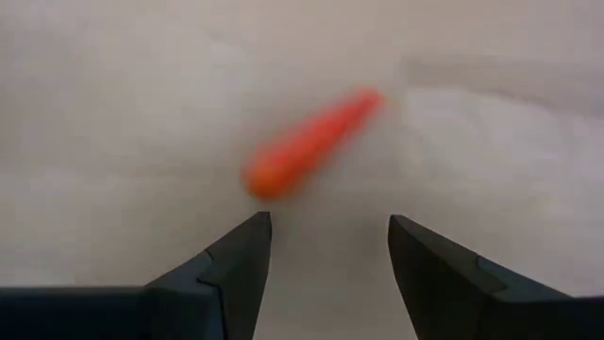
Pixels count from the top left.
The camera depth at the small orange-red carrot seen at (311, 145) is 11.0 cm.
The small orange-red carrot seen at (311, 145) lies at a distance from the spot at pixel (365, 105) of about 2.4 cm.
The depth of the spot at pixel (276, 214) is 11.2 cm.
The spot at pixel (301, 118) lies at roughly 10.9 cm from the camera.
Of the spot at pixel (91, 54) and the spot at pixel (587, 247), the camera is closer to the spot at pixel (91, 54).
Along the camera's viewing axis, the spot at pixel (191, 130) is 10.6 cm out.
The 3D distance between the spot at pixel (301, 118) and the spot at pixel (587, 247) comes to 13.0 cm.
The vector from the spot at pixel (91, 54) to the spot at pixel (44, 166) has a length of 4.1 cm.
